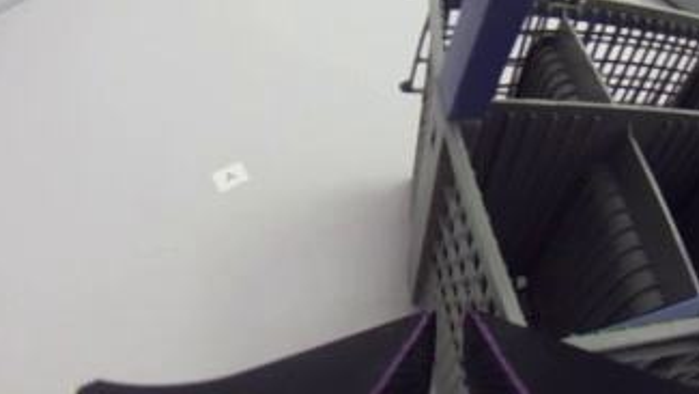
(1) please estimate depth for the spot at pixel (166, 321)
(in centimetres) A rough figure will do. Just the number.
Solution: 22
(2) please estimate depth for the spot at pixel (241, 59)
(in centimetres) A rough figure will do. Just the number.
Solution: 33
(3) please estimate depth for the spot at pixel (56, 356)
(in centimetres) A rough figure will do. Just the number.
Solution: 20
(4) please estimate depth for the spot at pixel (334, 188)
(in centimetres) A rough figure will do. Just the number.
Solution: 26
